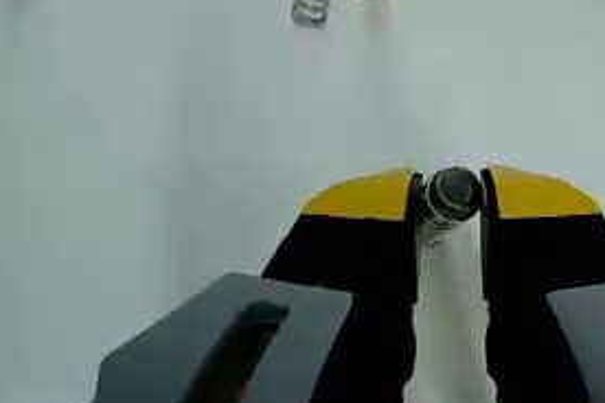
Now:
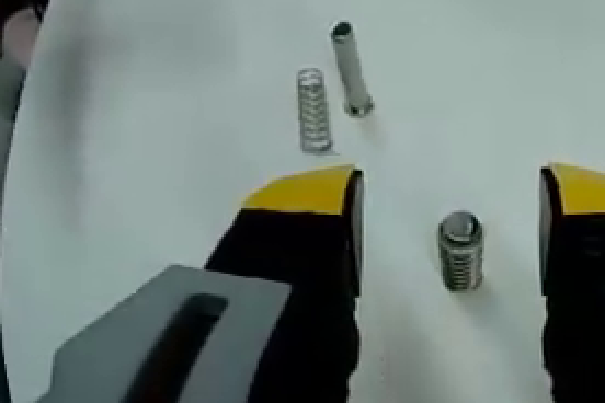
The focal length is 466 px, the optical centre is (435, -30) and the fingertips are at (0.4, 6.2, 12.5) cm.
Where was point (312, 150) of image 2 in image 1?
[303, 20]
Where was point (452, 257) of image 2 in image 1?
[437, 223]
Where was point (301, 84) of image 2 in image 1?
out of view
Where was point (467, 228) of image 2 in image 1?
[467, 194]
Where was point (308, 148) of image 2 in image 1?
[299, 16]
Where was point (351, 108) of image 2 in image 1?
out of view
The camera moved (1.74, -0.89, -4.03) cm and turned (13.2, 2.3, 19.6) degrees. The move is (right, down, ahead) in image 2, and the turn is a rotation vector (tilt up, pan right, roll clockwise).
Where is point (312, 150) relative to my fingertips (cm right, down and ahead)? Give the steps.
Same point in image 1: (303, 20)
Lens distortion: too large to triangulate
Estimated depth ≈ 22.8 cm
Right of the camera ≈ -6.5 cm
Down from the camera ≈ 9.6 cm
From the fingertips = (right, down, depth) − fingertips = (-6.5, 9.6, 22.8) − (0.4, 6.2, 12.5) = (-6.9, 3.4, 10.3) cm
Between the fingers? no
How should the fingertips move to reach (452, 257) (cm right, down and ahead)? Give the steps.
Same point in image 1: (437, 223)
Lens distortion: too large to triangulate
Estimated depth ≈ 14.4 cm
Right of the camera ≈ 0.6 cm
Down from the camera ≈ 10.3 cm
From the fingertips = (right, down, depth) − fingertips = (0.6, 10.3, 14.4) − (0.4, 6.2, 12.5) = (0.2, 4.1, 1.9) cm
Between the fingers? no
